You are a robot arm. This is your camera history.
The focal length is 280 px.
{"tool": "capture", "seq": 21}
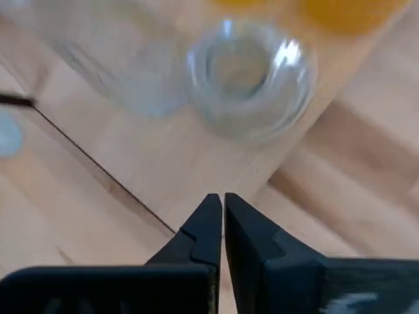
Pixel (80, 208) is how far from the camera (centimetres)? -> Somewhere near 29 centimetres.
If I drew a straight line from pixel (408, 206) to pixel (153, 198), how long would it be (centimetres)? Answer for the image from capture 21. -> They're about 19 centimetres apart.
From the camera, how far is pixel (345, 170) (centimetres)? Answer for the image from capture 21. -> Close to 23 centimetres.
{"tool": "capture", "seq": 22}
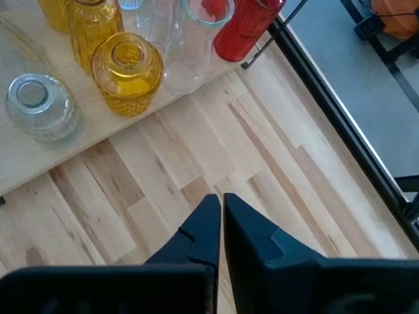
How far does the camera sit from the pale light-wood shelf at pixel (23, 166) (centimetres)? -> Maybe 31 centimetres.
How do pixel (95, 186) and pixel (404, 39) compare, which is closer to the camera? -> Pixel (95, 186) is nearer the lens.
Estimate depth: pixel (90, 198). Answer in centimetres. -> Estimated at 36 centimetres.
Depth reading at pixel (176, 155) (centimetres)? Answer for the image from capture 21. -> 21 centimetres, roughly.
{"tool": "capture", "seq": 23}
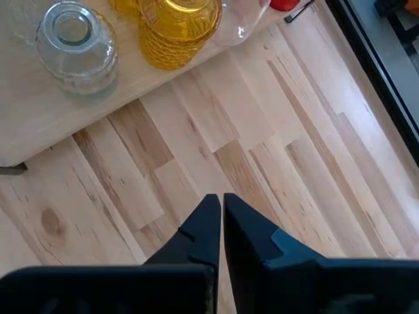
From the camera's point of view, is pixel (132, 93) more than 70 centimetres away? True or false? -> False
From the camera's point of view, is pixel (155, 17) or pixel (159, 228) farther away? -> Pixel (159, 228) lies farther out.
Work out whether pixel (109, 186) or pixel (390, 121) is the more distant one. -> That's pixel (390, 121).
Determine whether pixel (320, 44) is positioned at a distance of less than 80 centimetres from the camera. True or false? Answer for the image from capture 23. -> True
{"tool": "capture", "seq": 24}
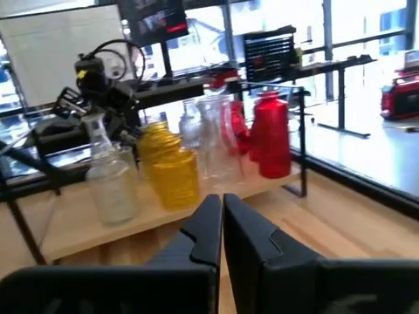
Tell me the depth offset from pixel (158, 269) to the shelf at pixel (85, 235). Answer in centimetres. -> The gap is 35 centimetres.
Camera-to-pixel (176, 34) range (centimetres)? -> Estimated at 117 centimetres.
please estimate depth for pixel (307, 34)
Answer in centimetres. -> Roughly 374 centimetres.
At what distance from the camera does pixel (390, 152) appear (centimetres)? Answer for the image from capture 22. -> About 162 centimetres.
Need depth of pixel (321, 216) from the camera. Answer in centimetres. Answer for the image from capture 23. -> Roughly 40 centimetres.
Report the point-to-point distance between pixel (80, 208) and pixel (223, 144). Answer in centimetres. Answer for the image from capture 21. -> Roughly 18 centimetres.
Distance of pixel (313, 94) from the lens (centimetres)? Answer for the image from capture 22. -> Close to 49 centimetres.
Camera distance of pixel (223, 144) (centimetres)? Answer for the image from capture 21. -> Maybe 21 centimetres.
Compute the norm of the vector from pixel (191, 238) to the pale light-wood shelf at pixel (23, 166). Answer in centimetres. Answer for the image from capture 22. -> Looks like 32 centimetres.
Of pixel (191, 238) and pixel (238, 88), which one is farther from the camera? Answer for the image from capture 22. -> That's pixel (238, 88).
